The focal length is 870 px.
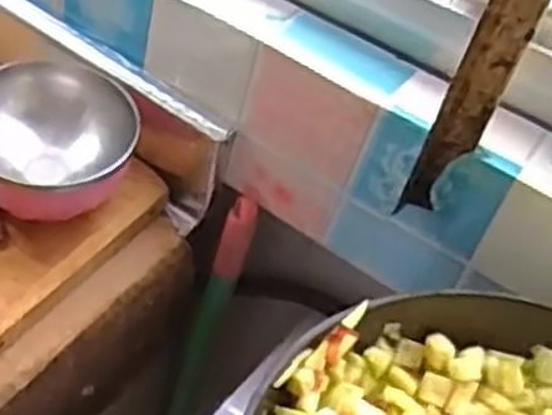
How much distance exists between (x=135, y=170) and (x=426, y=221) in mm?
243

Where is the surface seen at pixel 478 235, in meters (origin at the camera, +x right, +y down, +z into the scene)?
(0.133, 0.019, 0.649)

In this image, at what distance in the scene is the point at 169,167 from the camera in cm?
78.0

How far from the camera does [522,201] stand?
0.622 metres

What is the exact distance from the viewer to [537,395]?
1.994 feet

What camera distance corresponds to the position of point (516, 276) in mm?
650

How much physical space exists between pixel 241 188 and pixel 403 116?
16.9 centimetres

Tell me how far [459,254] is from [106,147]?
278 mm

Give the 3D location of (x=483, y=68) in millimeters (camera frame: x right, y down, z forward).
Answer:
(121, -85, 576)

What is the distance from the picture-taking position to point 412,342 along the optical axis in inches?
23.92

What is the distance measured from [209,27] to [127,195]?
0.155m

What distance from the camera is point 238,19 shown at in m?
0.670

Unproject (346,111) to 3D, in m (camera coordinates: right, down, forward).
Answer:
(0.047, -0.069, 0.655)

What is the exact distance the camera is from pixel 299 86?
2.195ft

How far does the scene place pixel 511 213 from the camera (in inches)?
24.76

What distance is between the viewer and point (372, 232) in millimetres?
840

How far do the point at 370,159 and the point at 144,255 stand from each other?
202 mm
